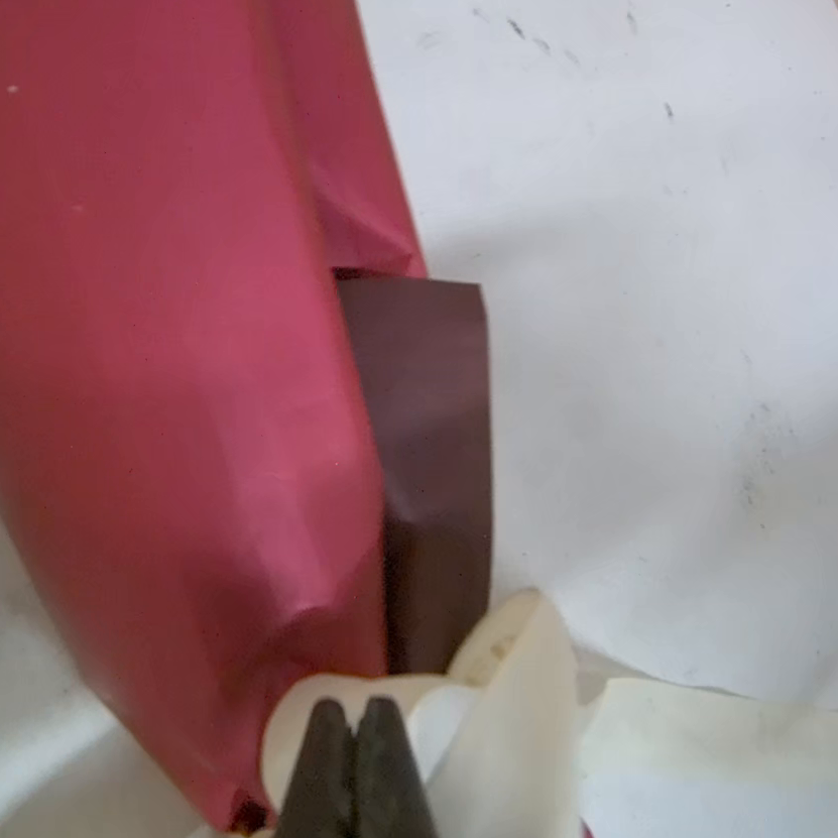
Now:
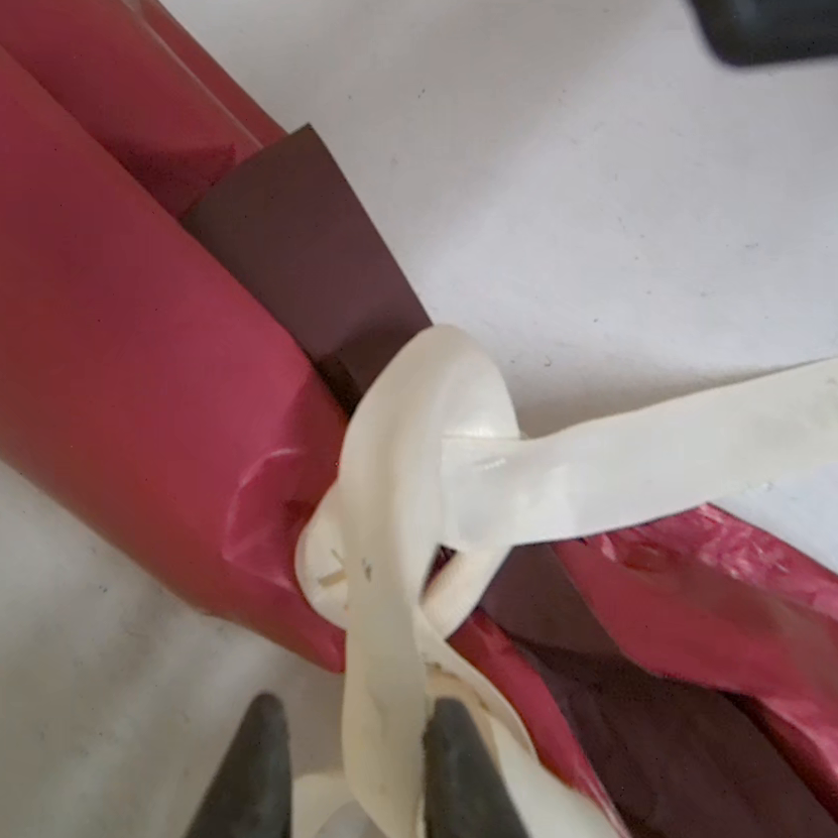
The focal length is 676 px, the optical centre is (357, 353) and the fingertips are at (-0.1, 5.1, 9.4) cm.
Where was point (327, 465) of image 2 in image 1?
[353, 636]
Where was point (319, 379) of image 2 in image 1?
[382, 542]
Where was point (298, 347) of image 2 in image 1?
[384, 501]
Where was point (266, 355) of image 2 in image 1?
[358, 498]
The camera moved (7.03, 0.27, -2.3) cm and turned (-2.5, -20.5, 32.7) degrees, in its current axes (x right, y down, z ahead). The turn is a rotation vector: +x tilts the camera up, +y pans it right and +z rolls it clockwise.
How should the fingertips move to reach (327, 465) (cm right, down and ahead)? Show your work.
In image 1: (353, 636)
Lens distortion: small
Corrected for the turn = (353, 636) rotated by (2.5, 20.5, -32.7) degrees = (755, 513)
Parallax in x = 755 - 327 = 428 px
Pixels from centre = 755 - 357 = 398 px
Depth = (focal length · move right - pixels from centre · move ahead) / parallax = (676 · 7.03 - 398 · (-2.3)) / 428 = (4752.28 - (-915.4)) / 428 = 5667.68 / 428 = 13.2 cm
Right of the camera ≈ -0.6 cm
Down from the camera ≈ 2.0 cm
From the fingertips = (right, down, depth) - fingertips = (-0.6, 2.0, 13.2) - (-0.1, 5.1, 9.4) = (-0.5, -3.1, 3.8) cm
Between the fingers? no
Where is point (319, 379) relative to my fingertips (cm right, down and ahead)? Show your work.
In image 1: (382, 542)
Lens distortion: small
Corrected for the turn = (382, 542) rotated by (2.5, 20.5, -32.7) degrees = (727, 411)
Parallax in x = 727 - 319 = 408 px
Pixels from centre = 727 - 357 = 370 px
Depth = (focal length · move right - pixels from centre · move ahead) / parallax = (676 · 7.03 - 370 · (-2.3)) / 408 = (4752.28 - (-851)) / 408 = 5603.28 / 408 = 13.7 cm
Right of the camera = (x - centre x) · depth / focal length = (319 - 357) · 13.7 / 676 = -0.8 cm
Down from the camera = (y - centre y) · depth / focal length = (379 - 353) · 13.7 / 676 = 0.5 cm
From the fingertips = (right, down, depth) - fingertips = (-0.8, 0.5, 13.7) - (-0.1, 5.1, 9.4) = (-0.7, -4.6, 4.3) cm
Between the fingers? no
